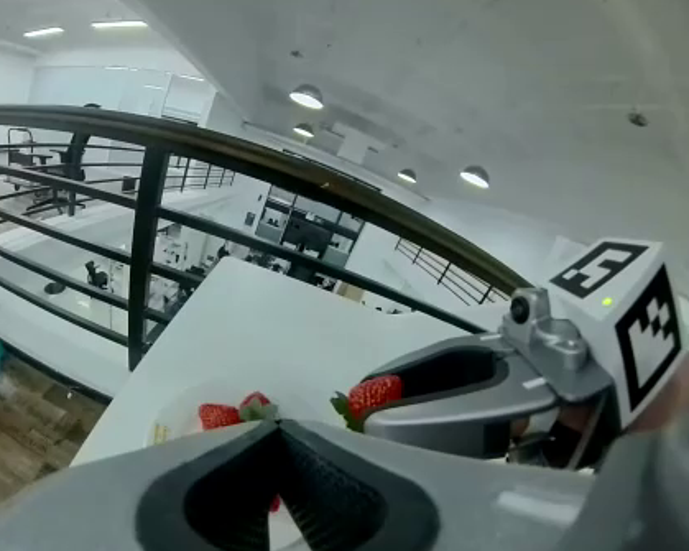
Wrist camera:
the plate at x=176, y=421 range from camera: 0.146 m
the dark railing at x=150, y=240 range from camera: 0.560 m
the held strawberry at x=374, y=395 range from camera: 0.137 m
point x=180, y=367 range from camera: 0.206 m
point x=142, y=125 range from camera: 0.435 m
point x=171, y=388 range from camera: 0.179 m
